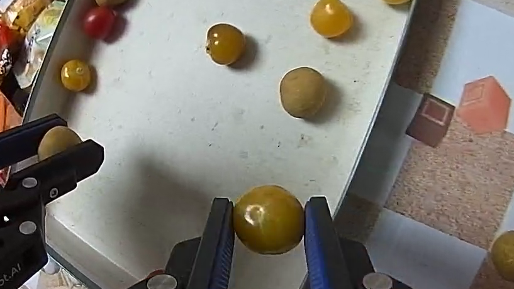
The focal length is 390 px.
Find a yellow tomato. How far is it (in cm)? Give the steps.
Position in the image: (269, 219)
Opposite edges: (268, 185), (268, 254)
Apparent size = 254 − 185 = 69 px
True size ≈ 2.2 cm
Distance from the camera = focal length × true size / apparent size = 390 × 2.2 / 69 = 12.4 cm
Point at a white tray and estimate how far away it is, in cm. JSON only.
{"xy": [368, 51], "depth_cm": 20.7}
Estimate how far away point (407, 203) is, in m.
0.194
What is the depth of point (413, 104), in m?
0.199
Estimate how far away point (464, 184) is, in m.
0.186
